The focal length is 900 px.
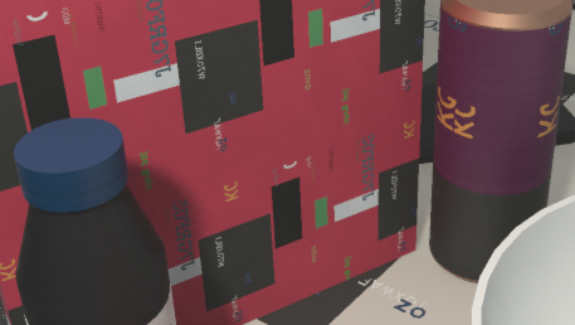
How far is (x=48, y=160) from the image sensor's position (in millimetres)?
255

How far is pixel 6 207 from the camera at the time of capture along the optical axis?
0.313 meters

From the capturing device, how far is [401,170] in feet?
1.321

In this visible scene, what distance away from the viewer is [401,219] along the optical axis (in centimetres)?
41.8

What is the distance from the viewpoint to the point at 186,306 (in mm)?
375

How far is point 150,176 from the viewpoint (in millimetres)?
337

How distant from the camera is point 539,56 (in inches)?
13.58
